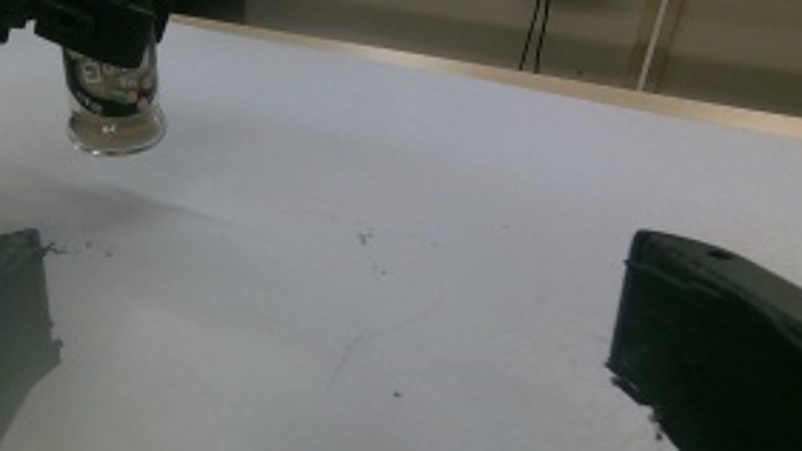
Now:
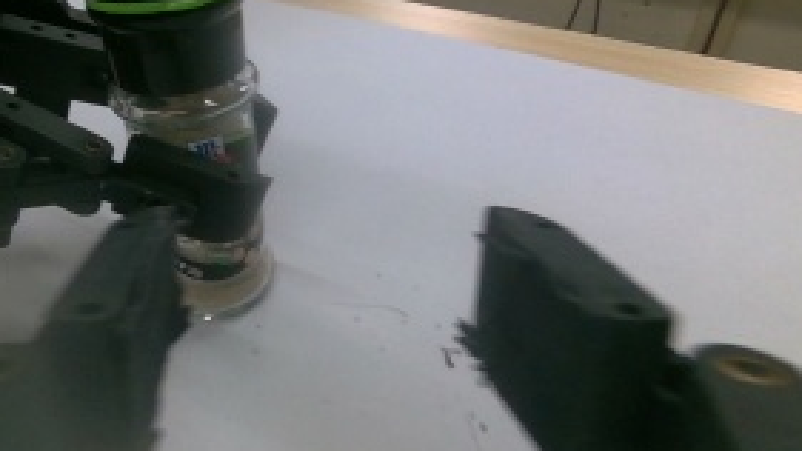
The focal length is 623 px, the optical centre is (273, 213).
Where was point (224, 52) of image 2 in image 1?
moved
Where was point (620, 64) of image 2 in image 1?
[520, 86]
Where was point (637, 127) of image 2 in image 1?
[518, 115]
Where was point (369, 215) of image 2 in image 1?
[311, 164]
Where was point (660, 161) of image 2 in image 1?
[531, 135]
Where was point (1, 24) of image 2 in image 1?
moved
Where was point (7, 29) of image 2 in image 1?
moved
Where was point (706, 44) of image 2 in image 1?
hidden
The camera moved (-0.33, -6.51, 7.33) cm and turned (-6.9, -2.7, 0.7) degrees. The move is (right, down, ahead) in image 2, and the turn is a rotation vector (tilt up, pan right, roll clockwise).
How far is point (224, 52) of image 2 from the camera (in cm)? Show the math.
Same point in image 1: it moved, so can't triangulate
Depth by eye ≈ 16.2 cm
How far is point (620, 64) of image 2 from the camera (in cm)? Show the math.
Same point in image 1: (520, 86)
Lens distortion: small
Without the rotation = (520, 86) rotated by (6.9, 2.7, -0.7) degrees = (562, -1)
Disparity in y = -1 − 64 = -65 px
Pixels from centre = -1 − 213 = -214 px
Depth = (focal length × move down − pixels from centre × move ahead) / disparity = (623 × (-6.51) − (-214) × 7.33) / (-65) = (-4055.73 − (-1568.62)) / (-65) = -2487.11 / (-65) = 38.3 cm
